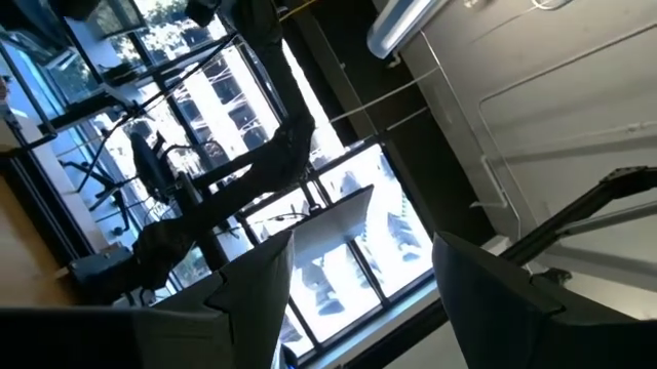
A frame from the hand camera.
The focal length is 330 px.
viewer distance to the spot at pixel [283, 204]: 3.451 metres
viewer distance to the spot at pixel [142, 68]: 3.093 metres
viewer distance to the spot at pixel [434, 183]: 3.557 metres
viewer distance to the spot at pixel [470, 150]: 3.315 metres
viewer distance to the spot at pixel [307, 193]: 3.478 metres
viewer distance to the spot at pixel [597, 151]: 2.173 metres
